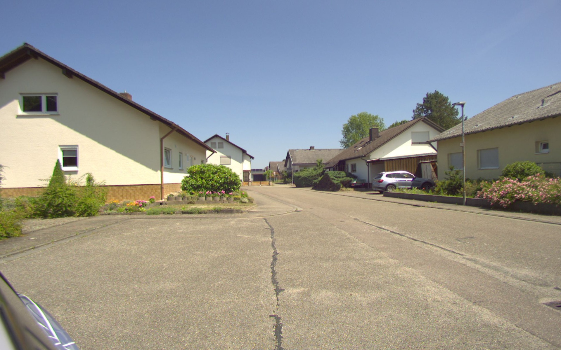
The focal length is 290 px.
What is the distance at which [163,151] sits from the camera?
1607 centimetres

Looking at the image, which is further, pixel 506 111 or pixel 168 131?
pixel 506 111

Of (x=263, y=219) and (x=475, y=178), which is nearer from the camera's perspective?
(x=263, y=219)

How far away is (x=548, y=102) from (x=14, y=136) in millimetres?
27796

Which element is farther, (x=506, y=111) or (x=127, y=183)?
(x=506, y=111)

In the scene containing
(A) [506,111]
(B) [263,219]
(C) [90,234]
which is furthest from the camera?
(A) [506,111]

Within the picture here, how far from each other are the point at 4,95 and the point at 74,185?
24.3ft

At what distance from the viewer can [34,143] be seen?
1488 centimetres

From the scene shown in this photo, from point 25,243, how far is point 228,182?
33.9 feet

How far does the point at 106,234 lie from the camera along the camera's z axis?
807cm

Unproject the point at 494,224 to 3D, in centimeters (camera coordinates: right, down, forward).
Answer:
(631, 142, 842)

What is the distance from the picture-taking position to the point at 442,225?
8.44 metres

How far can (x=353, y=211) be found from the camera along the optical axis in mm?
12438

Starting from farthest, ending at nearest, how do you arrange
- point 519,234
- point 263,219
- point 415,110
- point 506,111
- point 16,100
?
point 415,110
point 506,111
point 16,100
point 263,219
point 519,234

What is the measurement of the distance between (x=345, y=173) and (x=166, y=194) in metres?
20.5

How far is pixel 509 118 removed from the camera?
16.2 metres

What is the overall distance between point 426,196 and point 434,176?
965 centimetres

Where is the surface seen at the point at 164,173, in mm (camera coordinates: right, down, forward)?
(-6147, -48, 16023)

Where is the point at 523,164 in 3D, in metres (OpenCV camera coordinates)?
(10.79, -0.42, 12.73)

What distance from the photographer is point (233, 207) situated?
14.3 meters

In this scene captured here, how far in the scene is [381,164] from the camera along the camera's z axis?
94.1 ft

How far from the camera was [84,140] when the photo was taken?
1506 cm

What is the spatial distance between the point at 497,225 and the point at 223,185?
12524 millimetres
